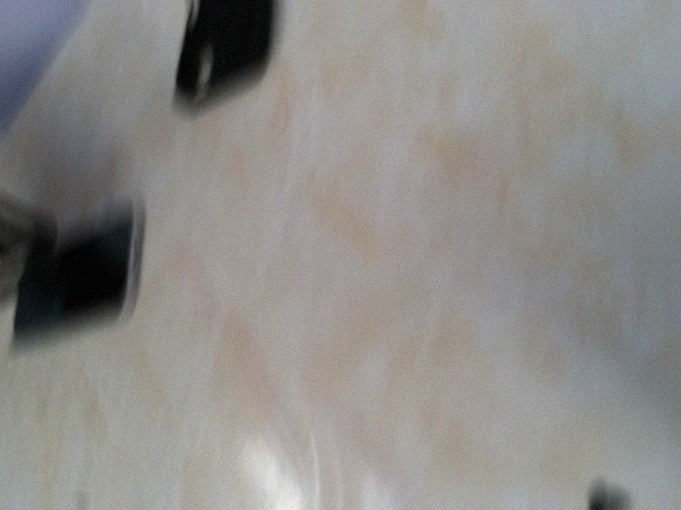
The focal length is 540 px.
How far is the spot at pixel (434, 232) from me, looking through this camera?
About 22.6 cm
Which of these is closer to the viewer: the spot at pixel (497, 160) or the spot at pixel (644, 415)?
The spot at pixel (644, 415)
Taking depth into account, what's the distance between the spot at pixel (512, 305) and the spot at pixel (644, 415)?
About 6.2 cm
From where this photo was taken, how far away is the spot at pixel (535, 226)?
About 20.2 cm
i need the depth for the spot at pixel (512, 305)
About 19.8 cm
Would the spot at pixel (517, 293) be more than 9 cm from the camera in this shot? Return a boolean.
True
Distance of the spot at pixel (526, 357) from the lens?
About 18.9 cm
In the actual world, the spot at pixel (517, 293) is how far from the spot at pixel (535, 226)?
About 2.7 cm
